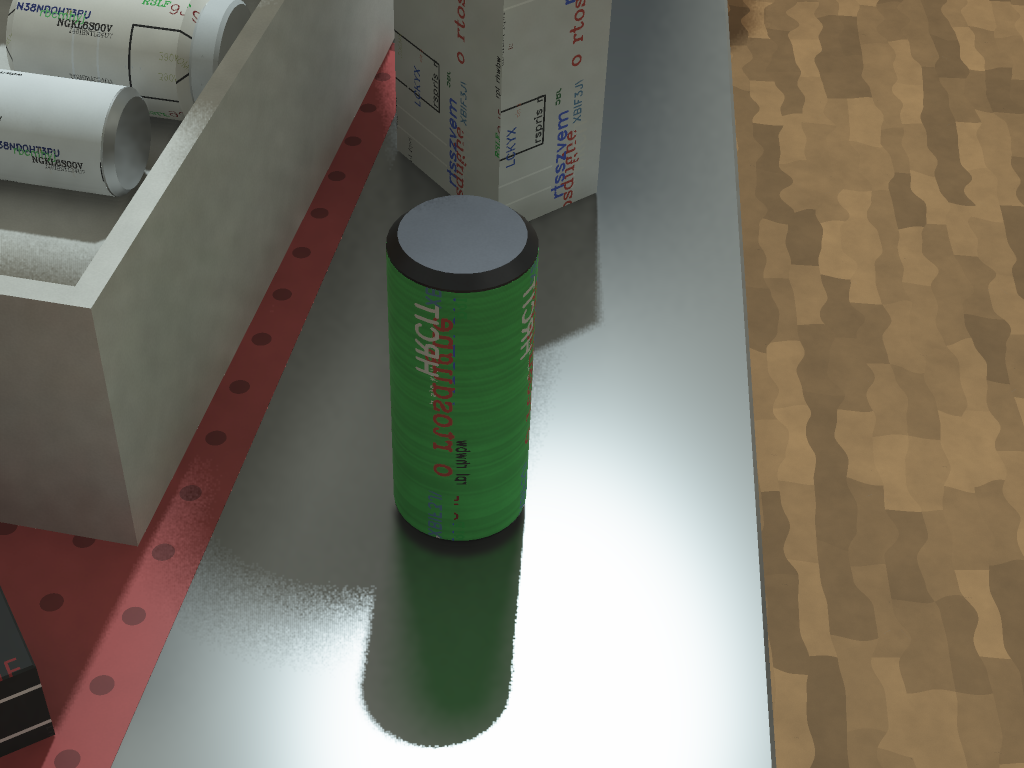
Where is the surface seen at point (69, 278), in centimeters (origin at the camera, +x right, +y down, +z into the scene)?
(-20.4, -4.9, 72.7)

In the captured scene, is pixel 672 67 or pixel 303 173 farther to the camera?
pixel 672 67

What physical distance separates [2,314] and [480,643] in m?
0.206

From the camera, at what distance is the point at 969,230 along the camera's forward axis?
212.9 centimetres

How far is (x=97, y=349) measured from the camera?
544 mm

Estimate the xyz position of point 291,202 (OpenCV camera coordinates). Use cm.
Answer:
(-10.4, -8.6, 74.7)

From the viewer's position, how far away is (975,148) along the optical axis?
2276 millimetres

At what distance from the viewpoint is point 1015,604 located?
1.649m

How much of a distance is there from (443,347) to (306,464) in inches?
4.99

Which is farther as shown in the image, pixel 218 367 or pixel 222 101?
pixel 218 367

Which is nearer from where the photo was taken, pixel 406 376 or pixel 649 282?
pixel 406 376

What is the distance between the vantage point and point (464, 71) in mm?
730

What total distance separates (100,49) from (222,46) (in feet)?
0.199

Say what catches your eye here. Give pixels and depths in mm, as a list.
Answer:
- can (461, 364): 551 mm

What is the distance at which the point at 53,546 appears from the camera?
61.1cm

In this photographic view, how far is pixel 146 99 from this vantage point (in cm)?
79.4

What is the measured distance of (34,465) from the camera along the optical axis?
59.2 centimetres
